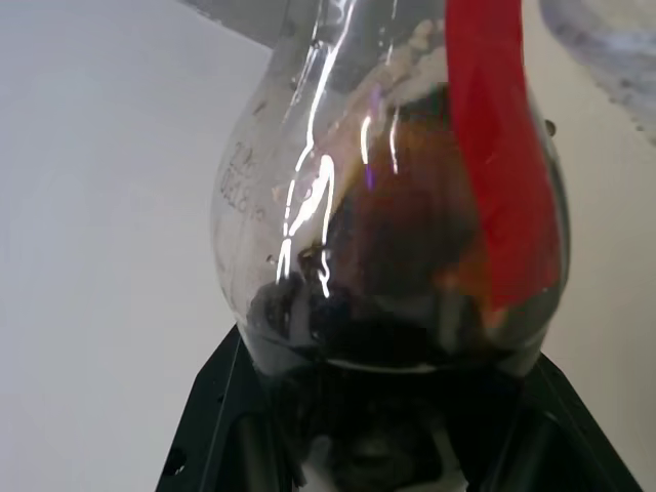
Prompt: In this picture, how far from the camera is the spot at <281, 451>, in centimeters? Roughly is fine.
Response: approximately 7 centimeters

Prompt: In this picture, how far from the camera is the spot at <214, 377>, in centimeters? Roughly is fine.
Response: approximately 7 centimeters

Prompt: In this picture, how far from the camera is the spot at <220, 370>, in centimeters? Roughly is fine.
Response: approximately 7 centimeters

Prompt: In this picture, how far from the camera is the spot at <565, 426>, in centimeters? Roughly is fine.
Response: approximately 6 centimeters

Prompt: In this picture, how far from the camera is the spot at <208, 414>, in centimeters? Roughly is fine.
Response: approximately 6 centimeters

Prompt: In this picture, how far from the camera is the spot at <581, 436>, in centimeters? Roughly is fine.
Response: approximately 6 centimeters

